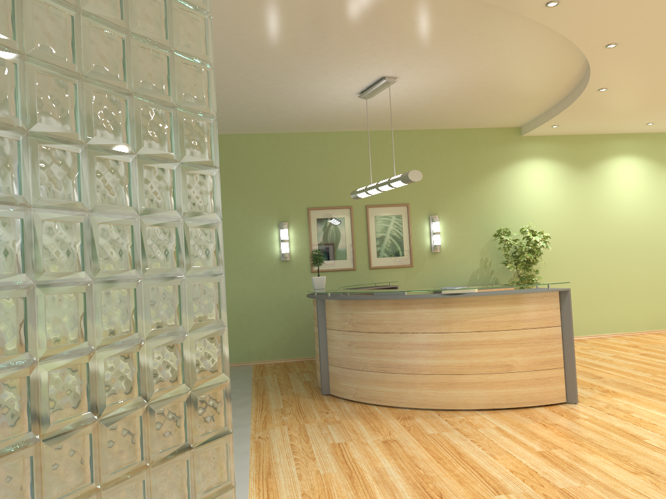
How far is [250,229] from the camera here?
8.73 meters

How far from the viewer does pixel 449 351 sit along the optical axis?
5365 millimetres

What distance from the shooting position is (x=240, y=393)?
6.67 meters

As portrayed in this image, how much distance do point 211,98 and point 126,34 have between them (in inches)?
16.0

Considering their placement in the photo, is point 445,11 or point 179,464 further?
point 445,11

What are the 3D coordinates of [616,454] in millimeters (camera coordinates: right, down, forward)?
(1957, 1415, 3976)

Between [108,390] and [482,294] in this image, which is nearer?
[108,390]

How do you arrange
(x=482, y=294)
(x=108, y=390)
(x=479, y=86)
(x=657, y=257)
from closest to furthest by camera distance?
(x=108, y=390) → (x=482, y=294) → (x=479, y=86) → (x=657, y=257)

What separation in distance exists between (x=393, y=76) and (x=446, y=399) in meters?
3.54

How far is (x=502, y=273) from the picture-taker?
30.3 feet

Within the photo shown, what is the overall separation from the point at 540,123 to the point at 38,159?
27.3 ft

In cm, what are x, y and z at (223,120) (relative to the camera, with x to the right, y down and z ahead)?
(-151, -178, 794)

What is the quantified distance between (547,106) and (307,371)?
16.5 feet

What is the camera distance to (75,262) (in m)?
1.62

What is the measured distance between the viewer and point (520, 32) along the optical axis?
5422 millimetres

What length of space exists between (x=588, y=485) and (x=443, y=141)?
652 cm

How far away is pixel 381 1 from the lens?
4.62 m

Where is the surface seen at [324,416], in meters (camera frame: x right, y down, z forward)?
(-0.08, 1.57, 5.42)

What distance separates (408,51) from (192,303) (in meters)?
4.45

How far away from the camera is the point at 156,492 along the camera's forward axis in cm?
184

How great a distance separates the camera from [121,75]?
1.83 metres

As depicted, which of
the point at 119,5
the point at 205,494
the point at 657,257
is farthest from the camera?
the point at 657,257

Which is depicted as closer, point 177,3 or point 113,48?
point 113,48
